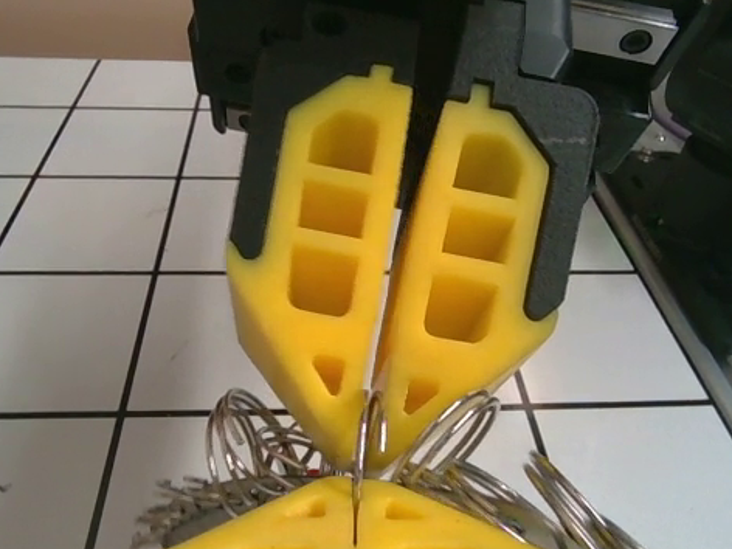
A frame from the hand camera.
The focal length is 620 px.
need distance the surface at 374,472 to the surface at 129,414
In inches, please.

8.9 inches

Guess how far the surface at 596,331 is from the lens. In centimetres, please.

35.3 centimetres

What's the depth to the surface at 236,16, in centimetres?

12.0 centimetres

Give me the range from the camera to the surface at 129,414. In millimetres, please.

289 millimetres

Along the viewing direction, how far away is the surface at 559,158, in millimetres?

104 millimetres

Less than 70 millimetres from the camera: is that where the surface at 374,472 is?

no

